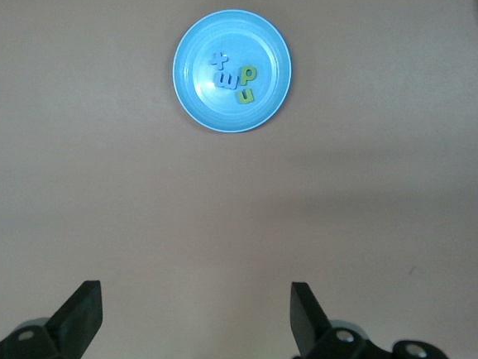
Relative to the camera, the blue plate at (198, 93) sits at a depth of 562 millimetres.
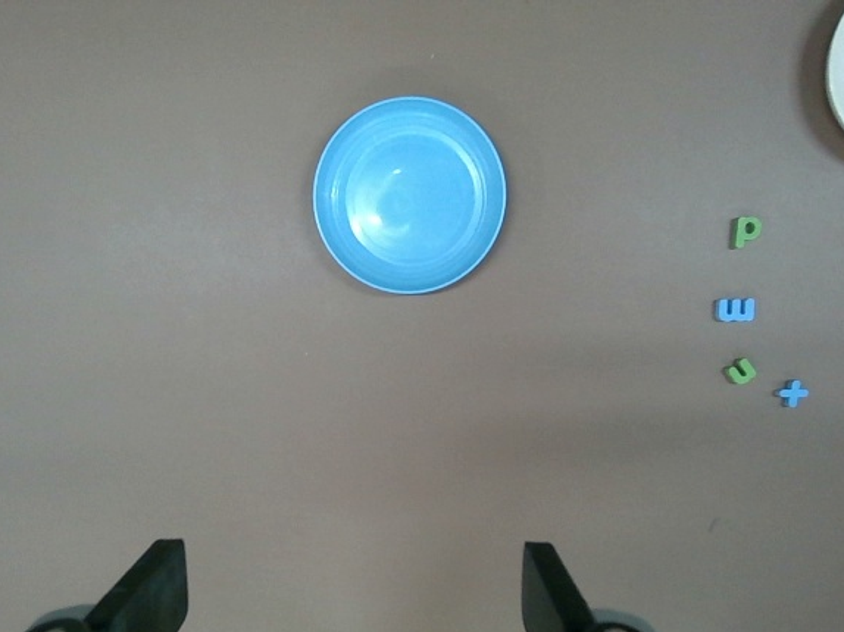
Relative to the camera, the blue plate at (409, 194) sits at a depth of 604 millimetres.
